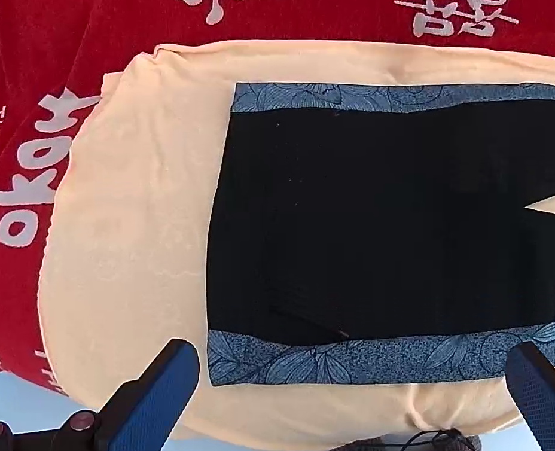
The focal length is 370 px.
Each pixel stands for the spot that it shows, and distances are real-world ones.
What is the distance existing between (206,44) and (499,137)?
0.43 m

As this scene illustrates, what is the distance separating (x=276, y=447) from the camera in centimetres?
36.3

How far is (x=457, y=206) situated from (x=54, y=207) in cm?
51.6

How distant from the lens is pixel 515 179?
13.80 inches

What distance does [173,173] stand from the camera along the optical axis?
440 millimetres

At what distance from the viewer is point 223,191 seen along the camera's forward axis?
16.07 inches

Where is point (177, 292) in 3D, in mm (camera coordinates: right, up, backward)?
(-110, -71, -386)

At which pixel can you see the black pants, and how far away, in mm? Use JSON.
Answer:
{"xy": [406, 211], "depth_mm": 363}

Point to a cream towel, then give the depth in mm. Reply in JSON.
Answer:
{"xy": [119, 199], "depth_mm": 440}

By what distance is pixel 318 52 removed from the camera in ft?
1.63

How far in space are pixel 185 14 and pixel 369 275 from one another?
1.427 feet

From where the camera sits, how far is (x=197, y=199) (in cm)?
42.1

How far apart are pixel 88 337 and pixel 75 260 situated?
96mm

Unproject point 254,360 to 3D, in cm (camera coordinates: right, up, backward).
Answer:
(-2.4, -12.1, -31.8)

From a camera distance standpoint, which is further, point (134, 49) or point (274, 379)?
point (134, 49)

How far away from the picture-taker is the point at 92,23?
0.46 meters

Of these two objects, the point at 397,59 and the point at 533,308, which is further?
the point at 397,59

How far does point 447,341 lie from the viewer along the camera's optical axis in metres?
0.30
